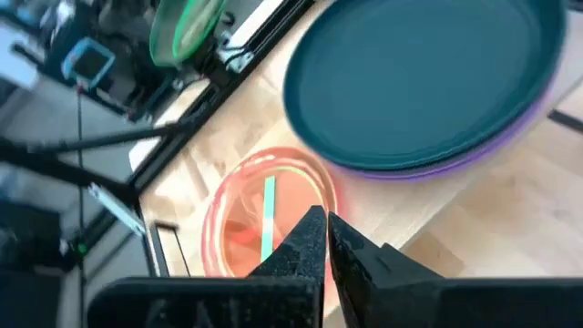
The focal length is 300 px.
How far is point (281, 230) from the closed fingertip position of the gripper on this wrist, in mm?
170

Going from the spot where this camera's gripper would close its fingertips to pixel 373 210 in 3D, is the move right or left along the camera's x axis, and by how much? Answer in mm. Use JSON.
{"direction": "right", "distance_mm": 54}

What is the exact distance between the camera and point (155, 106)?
2522 millimetres

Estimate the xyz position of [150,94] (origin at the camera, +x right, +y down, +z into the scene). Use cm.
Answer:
(-121.9, -61.7, 254.7)

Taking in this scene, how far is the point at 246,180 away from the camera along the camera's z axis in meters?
0.32

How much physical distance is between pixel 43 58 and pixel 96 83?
12.88 inches

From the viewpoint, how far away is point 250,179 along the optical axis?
1.038 ft

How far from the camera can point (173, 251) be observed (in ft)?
1.84

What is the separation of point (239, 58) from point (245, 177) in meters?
0.43

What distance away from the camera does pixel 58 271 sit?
70.9 centimetres

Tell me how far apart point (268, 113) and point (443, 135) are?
1.350 ft

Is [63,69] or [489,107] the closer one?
[489,107]

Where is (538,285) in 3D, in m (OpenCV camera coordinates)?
(0.030, 0.014, 0.035)

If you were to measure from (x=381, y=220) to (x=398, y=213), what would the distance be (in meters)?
0.01

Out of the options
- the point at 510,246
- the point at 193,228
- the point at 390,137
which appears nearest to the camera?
the point at 390,137

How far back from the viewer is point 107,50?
84.37 inches

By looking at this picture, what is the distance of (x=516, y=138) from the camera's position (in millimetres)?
202

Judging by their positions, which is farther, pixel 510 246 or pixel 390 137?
pixel 510 246

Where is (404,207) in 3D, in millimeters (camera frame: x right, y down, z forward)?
(85, 31, 223)

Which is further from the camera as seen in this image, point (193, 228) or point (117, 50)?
point (117, 50)

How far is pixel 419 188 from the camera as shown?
222 millimetres

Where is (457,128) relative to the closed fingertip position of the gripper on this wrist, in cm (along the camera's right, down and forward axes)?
(9.8, -4.3, 8.4)

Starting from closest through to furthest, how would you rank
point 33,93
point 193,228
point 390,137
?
point 390,137 < point 193,228 < point 33,93

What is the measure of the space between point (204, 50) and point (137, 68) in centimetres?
223.8

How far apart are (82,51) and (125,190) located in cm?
186.1

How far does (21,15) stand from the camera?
189.7 centimetres

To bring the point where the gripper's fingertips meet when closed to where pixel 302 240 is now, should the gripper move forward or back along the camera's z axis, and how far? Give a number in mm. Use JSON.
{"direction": "back", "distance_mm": 33}
